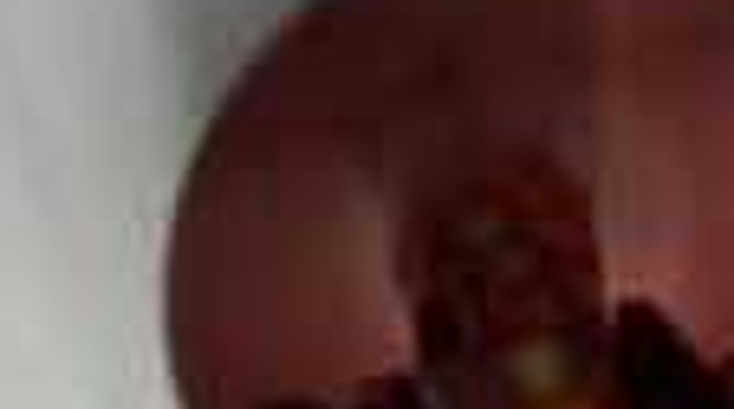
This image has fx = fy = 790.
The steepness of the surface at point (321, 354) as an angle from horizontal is 52 degrees.
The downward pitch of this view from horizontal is 75 degrees.
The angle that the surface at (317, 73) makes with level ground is 68 degrees.
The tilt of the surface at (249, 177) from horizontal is 66 degrees.
